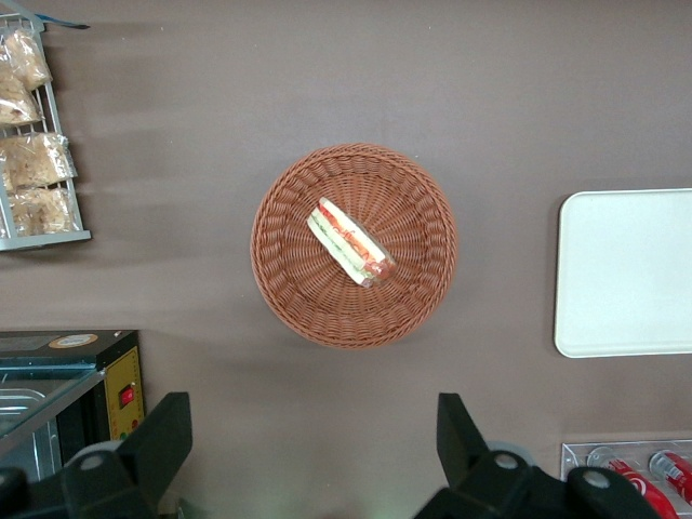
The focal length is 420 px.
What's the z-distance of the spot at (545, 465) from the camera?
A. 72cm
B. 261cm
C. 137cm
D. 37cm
A
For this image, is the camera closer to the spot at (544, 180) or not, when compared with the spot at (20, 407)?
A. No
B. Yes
A
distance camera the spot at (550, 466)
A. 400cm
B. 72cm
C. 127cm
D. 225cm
B
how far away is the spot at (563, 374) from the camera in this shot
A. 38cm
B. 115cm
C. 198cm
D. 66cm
D
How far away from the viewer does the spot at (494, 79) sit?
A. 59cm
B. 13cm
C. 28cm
A
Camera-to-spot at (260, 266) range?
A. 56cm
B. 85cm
A
